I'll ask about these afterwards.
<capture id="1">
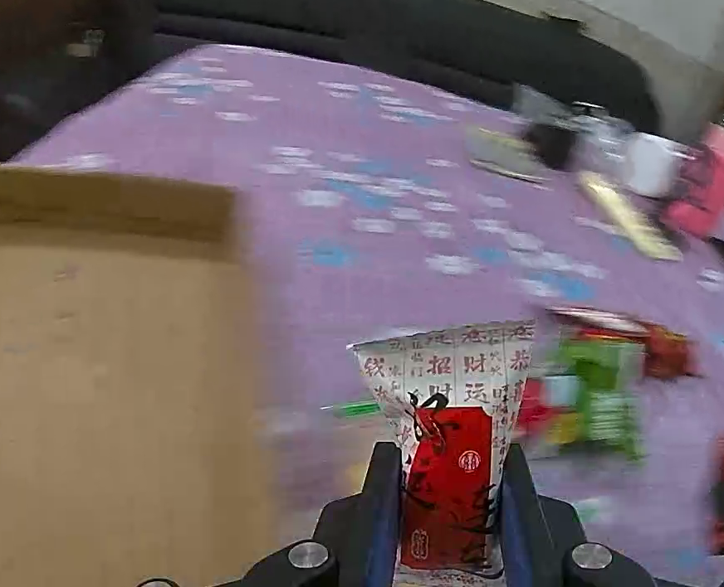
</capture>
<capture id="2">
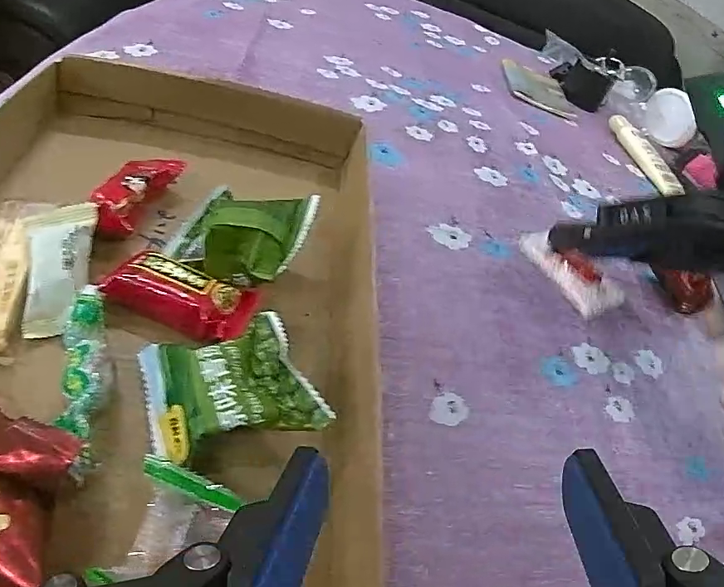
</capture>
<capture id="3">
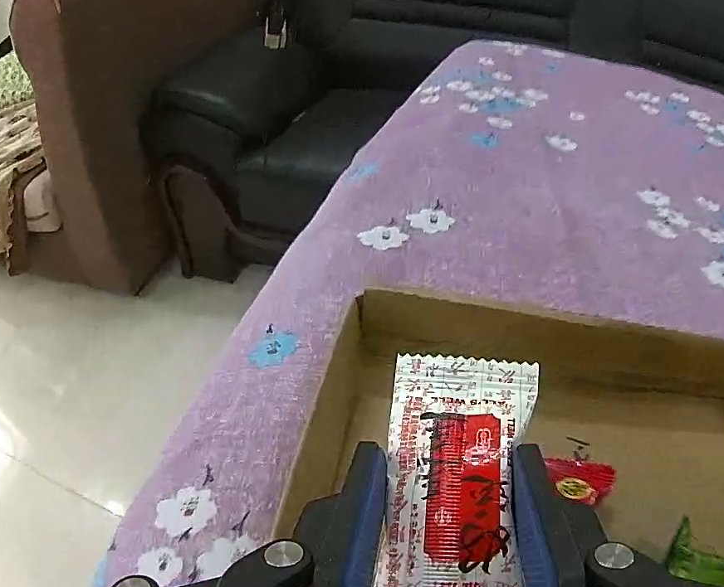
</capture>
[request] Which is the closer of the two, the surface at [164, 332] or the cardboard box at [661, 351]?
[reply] The cardboard box at [661, 351].
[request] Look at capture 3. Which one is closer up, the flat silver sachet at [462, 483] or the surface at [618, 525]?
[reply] The flat silver sachet at [462, 483].
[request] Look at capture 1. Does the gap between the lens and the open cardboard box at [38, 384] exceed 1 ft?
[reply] No.
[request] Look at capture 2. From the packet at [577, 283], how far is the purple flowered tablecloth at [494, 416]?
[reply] About 0.4 ft.
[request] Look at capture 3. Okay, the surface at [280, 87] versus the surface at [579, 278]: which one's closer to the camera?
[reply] The surface at [579, 278].
